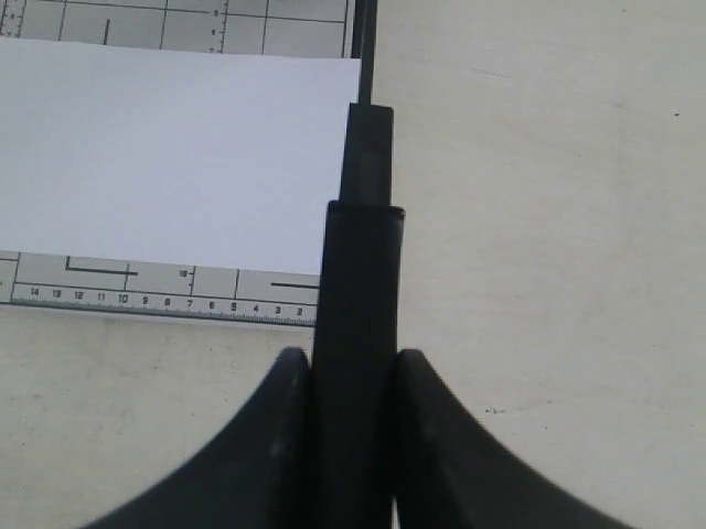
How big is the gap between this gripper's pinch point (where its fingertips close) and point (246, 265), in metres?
0.139

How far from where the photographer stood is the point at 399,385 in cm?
10.0

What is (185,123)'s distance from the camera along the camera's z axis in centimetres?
26.0

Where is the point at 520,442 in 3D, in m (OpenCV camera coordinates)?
(0.084, 0.100, 0.272)

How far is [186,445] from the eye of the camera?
274mm

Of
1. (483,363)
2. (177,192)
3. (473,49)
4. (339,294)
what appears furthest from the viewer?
(473,49)

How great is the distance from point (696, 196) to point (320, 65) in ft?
0.685

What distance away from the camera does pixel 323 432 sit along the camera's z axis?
100 mm

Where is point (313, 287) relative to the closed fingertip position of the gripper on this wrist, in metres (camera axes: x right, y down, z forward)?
(-0.017, -0.011, 0.128)

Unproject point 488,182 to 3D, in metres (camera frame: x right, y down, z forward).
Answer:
(0.074, -0.032, 0.293)

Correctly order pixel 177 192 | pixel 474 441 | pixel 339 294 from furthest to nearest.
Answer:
pixel 177 192
pixel 339 294
pixel 474 441

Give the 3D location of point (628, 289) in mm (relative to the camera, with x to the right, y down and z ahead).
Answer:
(143, 24, 284)

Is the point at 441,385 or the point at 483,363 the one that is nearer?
the point at 441,385

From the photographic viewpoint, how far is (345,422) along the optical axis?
100 millimetres

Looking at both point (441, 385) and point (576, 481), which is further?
point (576, 481)

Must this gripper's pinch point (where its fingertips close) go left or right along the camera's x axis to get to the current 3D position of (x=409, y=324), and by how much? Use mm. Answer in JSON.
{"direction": "right", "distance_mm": 31}

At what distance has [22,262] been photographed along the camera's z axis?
0.251m

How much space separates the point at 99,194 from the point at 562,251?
232 mm

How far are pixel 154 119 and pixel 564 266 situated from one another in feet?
0.716

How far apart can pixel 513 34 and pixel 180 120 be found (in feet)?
0.615

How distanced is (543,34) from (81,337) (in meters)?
0.298

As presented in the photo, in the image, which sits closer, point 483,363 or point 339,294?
point 339,294

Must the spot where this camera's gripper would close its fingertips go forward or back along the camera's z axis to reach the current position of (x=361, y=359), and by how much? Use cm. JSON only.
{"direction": "back", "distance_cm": 1.8}

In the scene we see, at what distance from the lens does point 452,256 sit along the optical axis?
11.31 inches

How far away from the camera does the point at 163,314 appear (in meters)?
0.247

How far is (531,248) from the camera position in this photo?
0.287 m

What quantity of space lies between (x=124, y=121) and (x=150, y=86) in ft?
0.070
